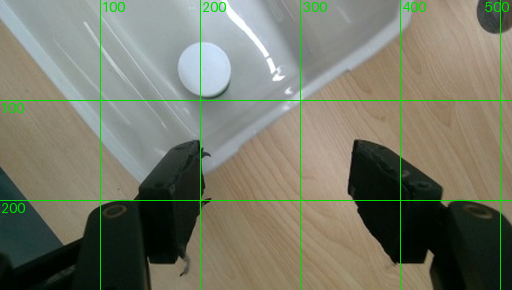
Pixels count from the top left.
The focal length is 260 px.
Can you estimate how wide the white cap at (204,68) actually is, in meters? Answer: Approx. 0.037m.
